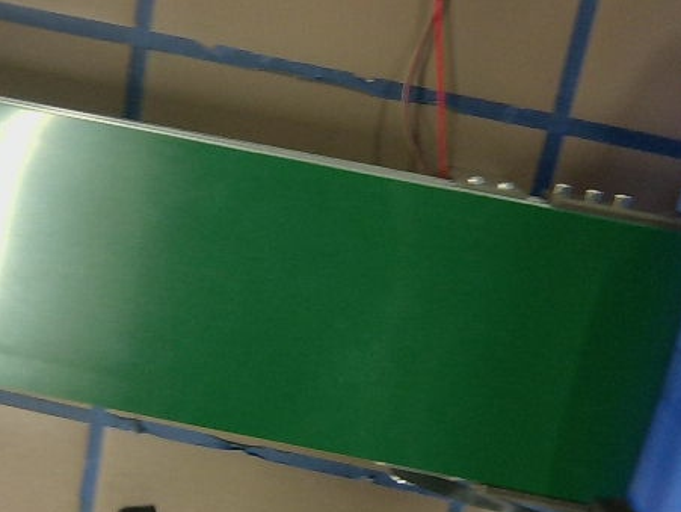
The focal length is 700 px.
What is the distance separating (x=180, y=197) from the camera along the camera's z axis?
0.34 m

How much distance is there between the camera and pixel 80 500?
0.46m

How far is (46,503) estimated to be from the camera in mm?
464

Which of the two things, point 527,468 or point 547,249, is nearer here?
point 547,249

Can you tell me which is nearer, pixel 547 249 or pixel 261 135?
pixel 547 249

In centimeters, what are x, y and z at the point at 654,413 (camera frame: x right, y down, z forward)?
(15.9, 8.0, 36.1)

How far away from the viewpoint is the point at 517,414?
0.36m

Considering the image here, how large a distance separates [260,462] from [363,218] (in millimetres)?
198

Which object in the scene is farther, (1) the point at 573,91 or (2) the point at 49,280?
(1) the point at 573,91

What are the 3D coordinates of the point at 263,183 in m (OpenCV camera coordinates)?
(-0.037, -0.035, 0.338)

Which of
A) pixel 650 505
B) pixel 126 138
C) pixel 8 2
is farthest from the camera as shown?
pixel 8 2

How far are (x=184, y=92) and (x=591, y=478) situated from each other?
0.30m

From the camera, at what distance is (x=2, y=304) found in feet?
1.16

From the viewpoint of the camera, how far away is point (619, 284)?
0.34 meters

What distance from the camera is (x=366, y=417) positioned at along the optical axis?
1.183 ft

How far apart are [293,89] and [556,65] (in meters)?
0.14

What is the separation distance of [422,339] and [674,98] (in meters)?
0.19

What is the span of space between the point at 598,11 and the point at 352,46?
13.1 cm

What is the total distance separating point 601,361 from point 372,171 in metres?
0.15

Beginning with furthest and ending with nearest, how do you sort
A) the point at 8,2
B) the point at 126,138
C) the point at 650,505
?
the point at 8,2, the point at 650,505, the point at 126,138

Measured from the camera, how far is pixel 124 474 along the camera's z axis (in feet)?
1.50

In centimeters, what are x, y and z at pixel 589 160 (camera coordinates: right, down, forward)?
(13.9, -5.3, 39.8)

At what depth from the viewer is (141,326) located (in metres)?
0.35
